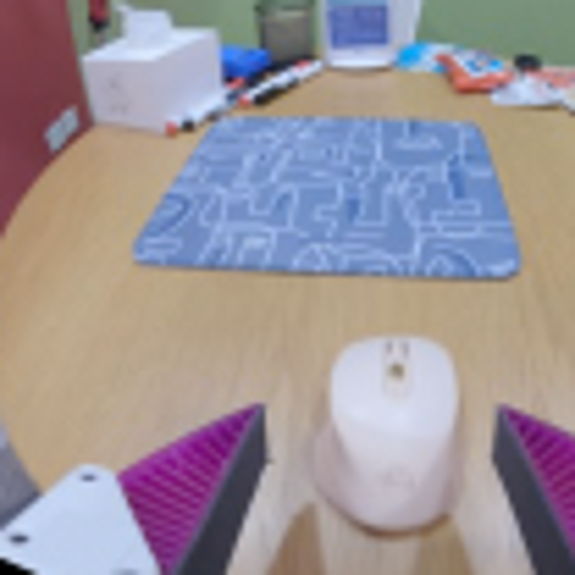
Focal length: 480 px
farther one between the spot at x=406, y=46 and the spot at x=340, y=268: The spot at x=406, y=46.
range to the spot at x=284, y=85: 58.7 cm.
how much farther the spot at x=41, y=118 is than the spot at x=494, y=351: 115.2 cm.
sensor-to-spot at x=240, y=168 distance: 45.2 cm.
